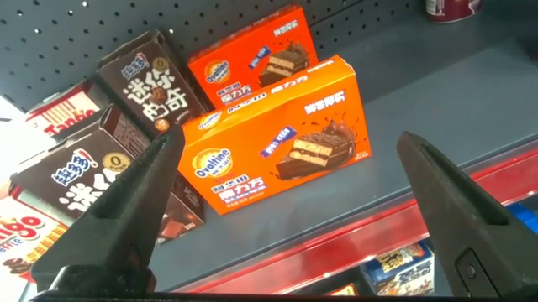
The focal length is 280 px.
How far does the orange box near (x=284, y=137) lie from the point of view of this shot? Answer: 24.7 cm
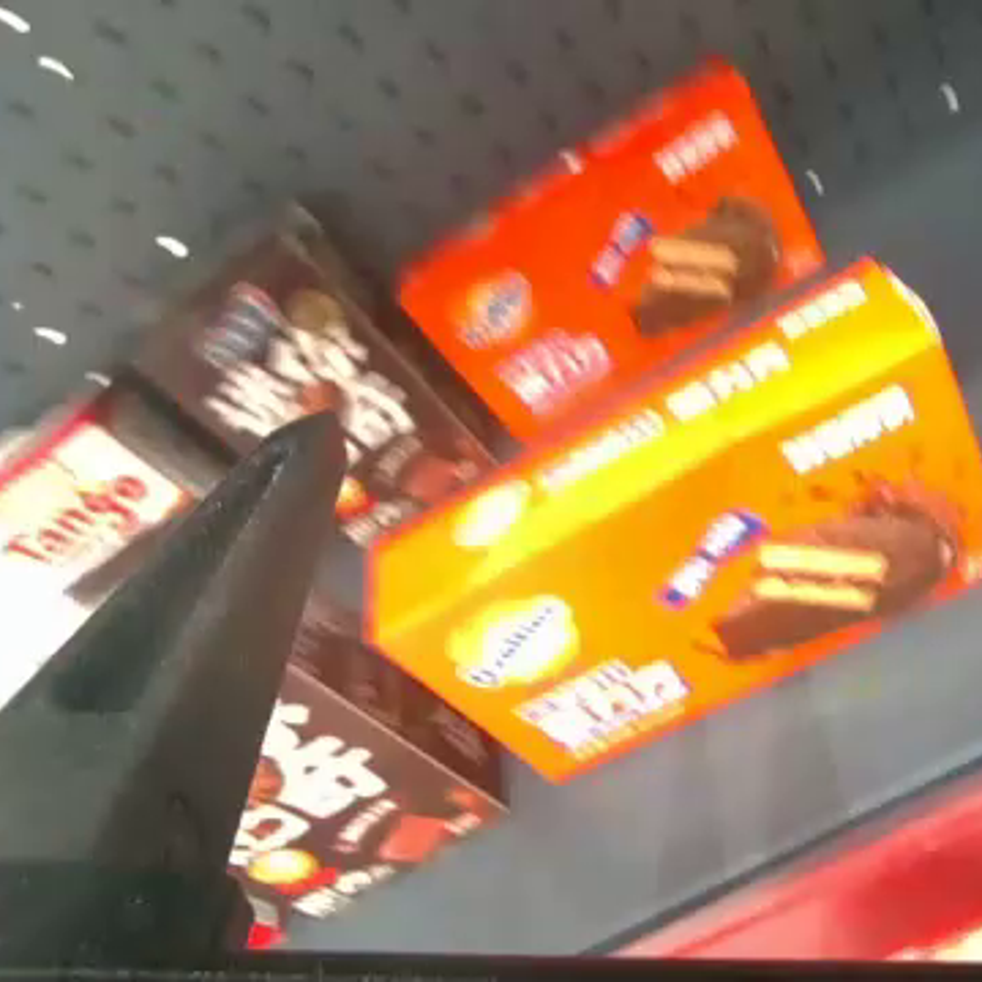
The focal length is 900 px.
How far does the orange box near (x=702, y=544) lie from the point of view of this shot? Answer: 25.0 cm
